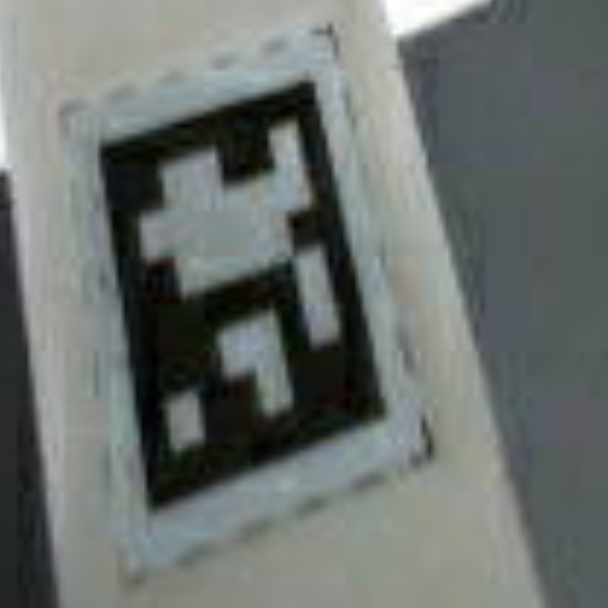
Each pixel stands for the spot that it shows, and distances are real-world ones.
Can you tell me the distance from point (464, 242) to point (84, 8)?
0.579ft

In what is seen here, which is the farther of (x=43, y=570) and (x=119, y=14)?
(x=43, y=570)

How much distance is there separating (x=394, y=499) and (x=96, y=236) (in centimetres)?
2.8

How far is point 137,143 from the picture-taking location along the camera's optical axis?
82mm

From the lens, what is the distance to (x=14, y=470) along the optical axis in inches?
8.79

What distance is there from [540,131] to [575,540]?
0.321 ft

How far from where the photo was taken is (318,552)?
73mm

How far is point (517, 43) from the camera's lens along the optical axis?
23.5 cm

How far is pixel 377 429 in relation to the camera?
77mm

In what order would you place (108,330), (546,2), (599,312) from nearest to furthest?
(108,330) → (546,2) → (599,312)

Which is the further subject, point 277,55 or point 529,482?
point 529,482

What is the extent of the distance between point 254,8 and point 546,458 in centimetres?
22.3

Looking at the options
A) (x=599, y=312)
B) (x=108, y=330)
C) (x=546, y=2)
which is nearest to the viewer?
(x=108, y=330)

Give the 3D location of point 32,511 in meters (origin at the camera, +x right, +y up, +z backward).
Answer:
(-0.068, -0.029, -0.229)

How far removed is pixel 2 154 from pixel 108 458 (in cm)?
10.1

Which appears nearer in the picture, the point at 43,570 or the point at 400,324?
the point at 400,324

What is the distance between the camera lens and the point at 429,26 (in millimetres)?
224

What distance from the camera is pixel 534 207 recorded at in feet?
0.84

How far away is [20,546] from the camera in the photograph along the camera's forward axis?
9.11 inches

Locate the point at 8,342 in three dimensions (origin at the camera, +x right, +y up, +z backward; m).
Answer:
(-0.068, -0.005, -0.211)

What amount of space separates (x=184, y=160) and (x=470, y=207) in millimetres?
174

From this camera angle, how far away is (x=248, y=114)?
0.08 meters

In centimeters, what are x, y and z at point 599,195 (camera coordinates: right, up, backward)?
(8.2, 1.7, -26.2)
